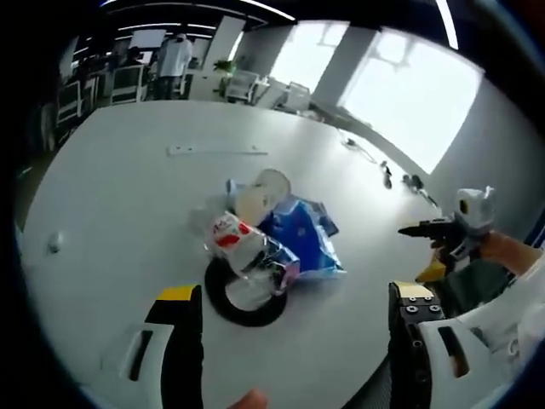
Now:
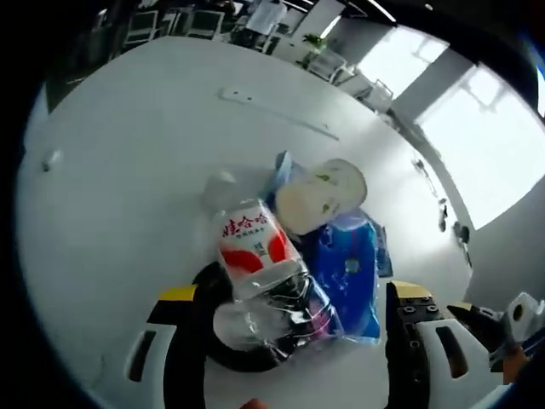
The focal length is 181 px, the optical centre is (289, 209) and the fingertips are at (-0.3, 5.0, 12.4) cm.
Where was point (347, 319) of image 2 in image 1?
[309, 262]
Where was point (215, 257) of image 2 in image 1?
[213, 255]
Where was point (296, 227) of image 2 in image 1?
[252, 221]
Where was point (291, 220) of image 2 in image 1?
[248, 217]
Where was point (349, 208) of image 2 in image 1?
[283, 197]
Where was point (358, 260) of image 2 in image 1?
[304, 227]
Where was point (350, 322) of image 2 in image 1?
[311, 263]
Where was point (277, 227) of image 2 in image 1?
[240, 222]
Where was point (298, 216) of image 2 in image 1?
[251, 213]
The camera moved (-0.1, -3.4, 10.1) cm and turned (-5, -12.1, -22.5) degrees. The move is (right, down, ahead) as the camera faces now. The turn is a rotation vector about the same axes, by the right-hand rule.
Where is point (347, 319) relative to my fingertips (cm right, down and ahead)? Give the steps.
Same point in image 1: (309, 262)
Lens distortion: too large to triangulate
Depth ≈ 14.8 cm
Right of the camera ≈ 5.8 cm
Down from the camera ≈ 10.7 cm
From the fingertips = (right, down, depth) - fingertips = (5.8, 10.7, 14.8) - (-0.3, 5.0, 12.4) = (6.1, 5.7, 2.4) cm
Would closing now pinch that exact spot? no
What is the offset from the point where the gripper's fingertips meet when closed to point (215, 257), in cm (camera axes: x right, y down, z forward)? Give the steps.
Same point in image 1: (213, 255)
Lens distortion: small
Corrected for the turn = (213, 255) rotated by (5, 12.1, 22.5) degrees = (247, 214)
Disparity in y = 214 - 257 = -43 px
Pixels from centre = 214 - 209 = 5 px
Depth = (focal length × move down - pixels from centre × move ahead) / disparity = (181 × (-3.4) - 5 × 10.1) / (-43) = (-615.4 - 50.5) / (-43) = -665.9 / (-43) = 15.5 cm
Right of the camera ≈ -6.9 cm
Down from the camera ≈ 4.5 cm
From the fingertips = (right, down, depth) - fingertips = (-6.9, 4.5, 15.5) - (-0.3, 5.0, 12.4) = (-6.6, -0.5, 3.1) cm
Would closing now pinch that exact spot? no
